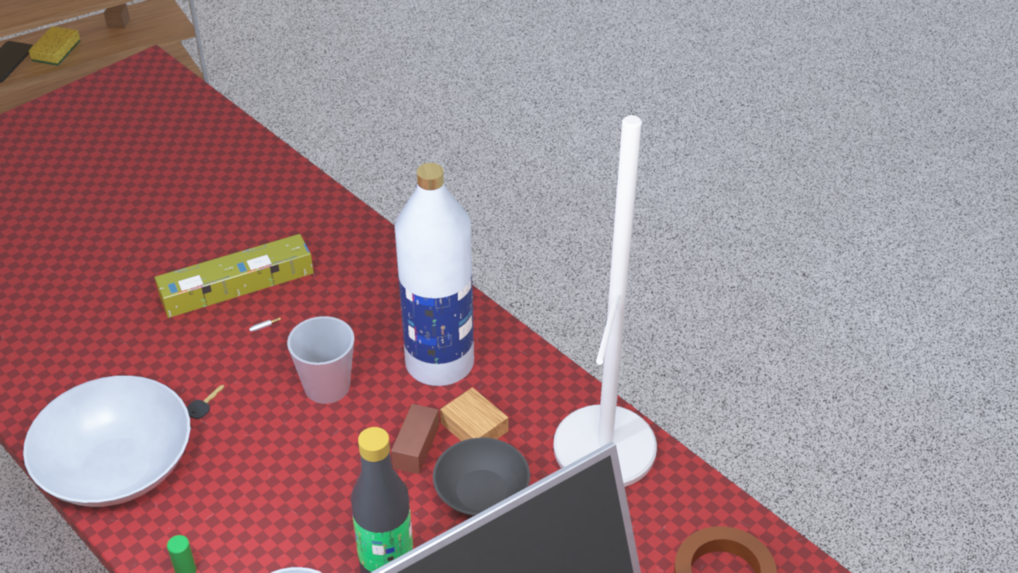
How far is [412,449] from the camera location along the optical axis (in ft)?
5.08

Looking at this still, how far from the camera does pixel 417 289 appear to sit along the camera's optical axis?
155.3 centimetres

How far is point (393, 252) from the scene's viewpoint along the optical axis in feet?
6.04

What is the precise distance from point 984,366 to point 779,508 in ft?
1.87

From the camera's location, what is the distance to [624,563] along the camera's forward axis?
1.39 m

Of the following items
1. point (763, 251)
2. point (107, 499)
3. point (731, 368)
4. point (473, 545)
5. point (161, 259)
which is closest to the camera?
point (473, 545)

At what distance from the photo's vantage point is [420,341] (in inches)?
63.56

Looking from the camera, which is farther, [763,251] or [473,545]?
[763,251]

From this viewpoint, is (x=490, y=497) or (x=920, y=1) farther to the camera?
(x=920, y=1)

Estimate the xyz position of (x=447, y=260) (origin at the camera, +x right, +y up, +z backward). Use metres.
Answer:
(-0.071, 0.030, -1.520)

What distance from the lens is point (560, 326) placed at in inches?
106.11

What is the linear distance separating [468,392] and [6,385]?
584 millimetres

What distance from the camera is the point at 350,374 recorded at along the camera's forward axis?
64.93 inches

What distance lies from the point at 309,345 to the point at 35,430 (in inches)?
13.16

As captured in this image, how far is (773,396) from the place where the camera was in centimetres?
256.2

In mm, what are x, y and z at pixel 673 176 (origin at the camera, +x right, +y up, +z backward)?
(379, 253, -3042)

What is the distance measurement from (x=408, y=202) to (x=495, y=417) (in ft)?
0.93

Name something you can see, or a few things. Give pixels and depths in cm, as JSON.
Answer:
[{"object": "bottle", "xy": [435, 281], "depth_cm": 153.8}, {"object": "box", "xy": [233, 275], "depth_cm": 175.4}]
